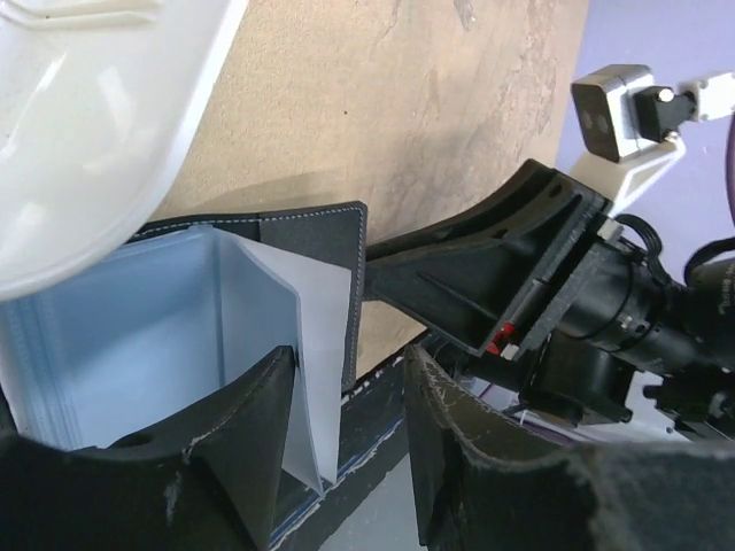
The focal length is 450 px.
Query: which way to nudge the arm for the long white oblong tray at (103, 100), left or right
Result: Left.
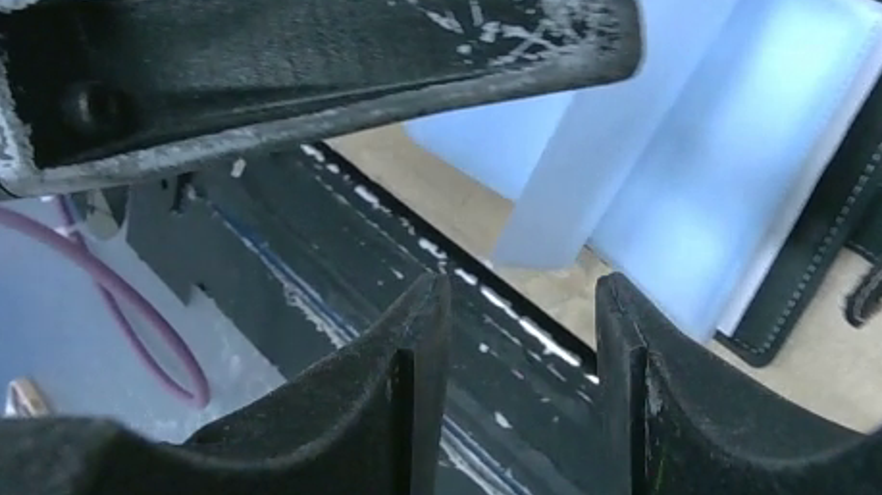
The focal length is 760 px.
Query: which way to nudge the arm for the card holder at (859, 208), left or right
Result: Right.
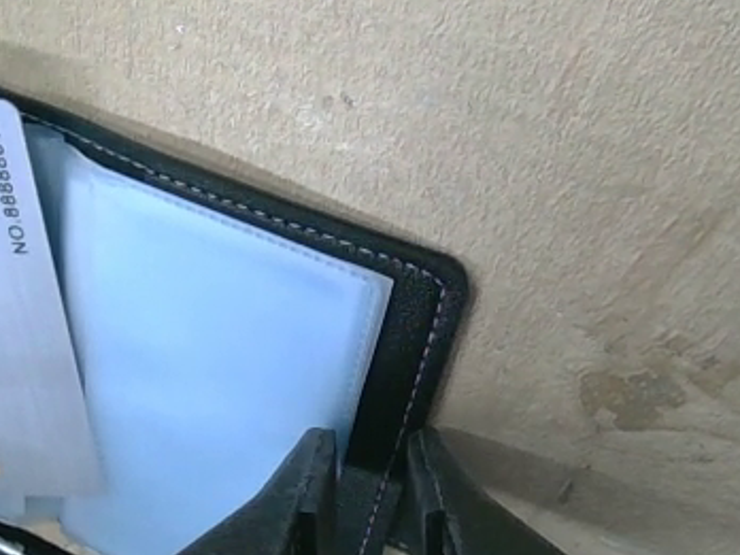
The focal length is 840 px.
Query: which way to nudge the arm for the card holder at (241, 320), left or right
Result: Left.
